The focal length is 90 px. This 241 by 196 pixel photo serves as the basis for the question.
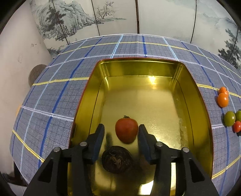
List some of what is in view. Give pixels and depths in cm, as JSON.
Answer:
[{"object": "gold tin", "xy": [194, 96], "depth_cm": 11.8}, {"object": "red tomato", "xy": [127, 130], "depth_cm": 11.2}]

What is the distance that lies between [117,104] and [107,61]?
85 mm

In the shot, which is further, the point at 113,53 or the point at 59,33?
the point at 59,33

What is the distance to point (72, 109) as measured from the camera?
17.0 cm

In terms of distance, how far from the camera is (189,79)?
0.421 ft

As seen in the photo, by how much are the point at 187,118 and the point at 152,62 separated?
0.408ft

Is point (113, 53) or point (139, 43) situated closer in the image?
point (113, 53)

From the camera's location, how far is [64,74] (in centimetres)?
24.4

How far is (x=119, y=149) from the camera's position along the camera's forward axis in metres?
0.103

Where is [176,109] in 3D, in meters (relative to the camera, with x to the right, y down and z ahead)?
(0.101, 0.013, 0.146)

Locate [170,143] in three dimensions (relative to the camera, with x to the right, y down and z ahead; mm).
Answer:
(75, 63, 117)

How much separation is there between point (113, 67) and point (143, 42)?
24.1 centimetres

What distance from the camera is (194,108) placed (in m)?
0.118

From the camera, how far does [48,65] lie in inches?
12.60

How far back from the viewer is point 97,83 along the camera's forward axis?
0.168 metres

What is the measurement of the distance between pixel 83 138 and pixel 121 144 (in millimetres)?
56

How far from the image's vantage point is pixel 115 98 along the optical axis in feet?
0.557

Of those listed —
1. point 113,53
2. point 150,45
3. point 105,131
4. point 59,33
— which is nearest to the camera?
point 105,131
